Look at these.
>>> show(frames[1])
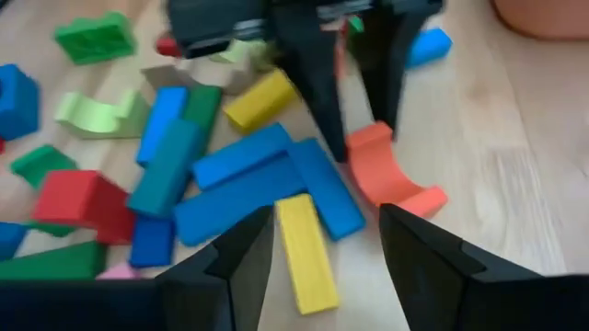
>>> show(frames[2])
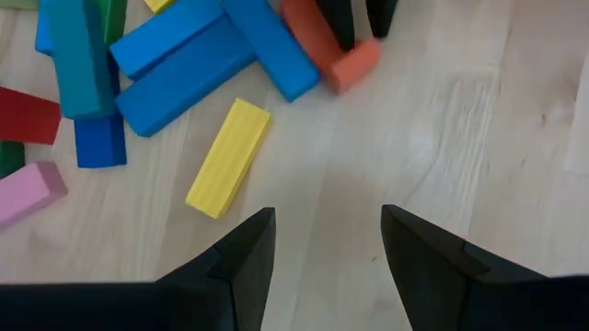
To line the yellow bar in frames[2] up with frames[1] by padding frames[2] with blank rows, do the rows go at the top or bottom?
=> top
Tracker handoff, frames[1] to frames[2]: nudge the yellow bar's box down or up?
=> up
